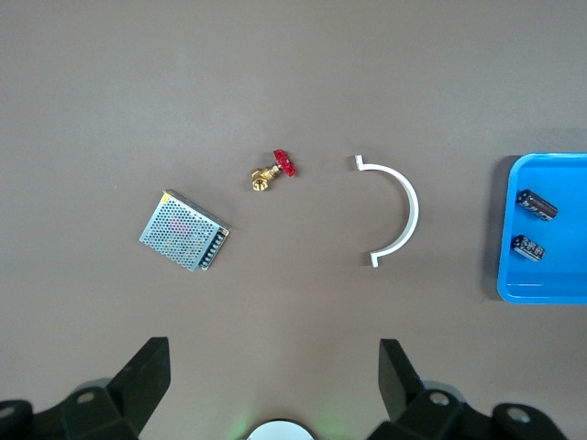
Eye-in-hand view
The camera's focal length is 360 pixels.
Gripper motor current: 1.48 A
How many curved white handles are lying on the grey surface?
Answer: Just one.
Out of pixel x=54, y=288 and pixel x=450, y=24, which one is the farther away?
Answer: pixel x=54, y=288
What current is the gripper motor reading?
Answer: 1.48 A
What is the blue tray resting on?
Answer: The blue tray is on a plain grey surface.
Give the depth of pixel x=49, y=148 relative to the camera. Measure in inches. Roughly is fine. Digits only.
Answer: 25
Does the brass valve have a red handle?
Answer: Yes, the handle on the brass valve is red.
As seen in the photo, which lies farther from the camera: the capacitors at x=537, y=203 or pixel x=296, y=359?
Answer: pixel x=296, y=359
